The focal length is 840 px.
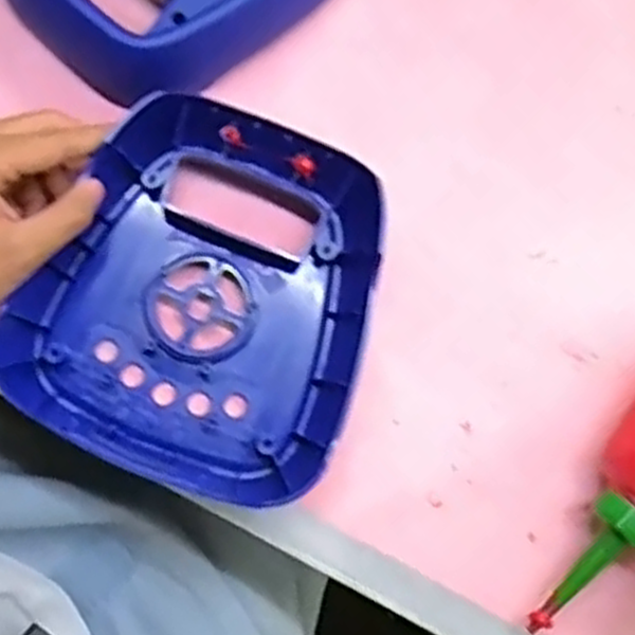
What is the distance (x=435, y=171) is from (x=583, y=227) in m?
0.085

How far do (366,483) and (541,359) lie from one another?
11.1cm

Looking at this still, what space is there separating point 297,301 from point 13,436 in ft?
0.845

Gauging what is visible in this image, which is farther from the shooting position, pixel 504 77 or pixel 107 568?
pixel 107 568

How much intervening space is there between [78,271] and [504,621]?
0.273 meters

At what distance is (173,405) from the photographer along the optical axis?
1.380 ft

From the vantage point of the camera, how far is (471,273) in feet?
1.486

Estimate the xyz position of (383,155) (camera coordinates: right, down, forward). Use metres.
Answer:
(0.035, -0.089, 0.457)

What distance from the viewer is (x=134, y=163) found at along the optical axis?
1.377ft

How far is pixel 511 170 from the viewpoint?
467 mm

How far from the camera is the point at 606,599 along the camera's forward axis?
1.472 feet

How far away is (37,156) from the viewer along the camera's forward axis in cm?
38.2

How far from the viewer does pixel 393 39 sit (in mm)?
467

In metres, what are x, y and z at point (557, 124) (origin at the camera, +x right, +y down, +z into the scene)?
(0.131, -0.107, 0.474)

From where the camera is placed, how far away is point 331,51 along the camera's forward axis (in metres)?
0.463

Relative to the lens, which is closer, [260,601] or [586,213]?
[586,213]

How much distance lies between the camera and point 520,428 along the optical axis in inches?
17.35

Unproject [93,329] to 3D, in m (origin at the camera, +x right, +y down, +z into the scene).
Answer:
(-0.113, 0.006, 0.416)

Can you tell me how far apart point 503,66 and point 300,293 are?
174 millimetres

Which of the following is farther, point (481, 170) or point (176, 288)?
point (481, 170)

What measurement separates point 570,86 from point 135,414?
29.8 centimetres

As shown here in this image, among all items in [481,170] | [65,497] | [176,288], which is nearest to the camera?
[176,288]

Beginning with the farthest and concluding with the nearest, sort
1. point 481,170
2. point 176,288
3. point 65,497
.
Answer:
point 65,497
point 481,170
point 176,288
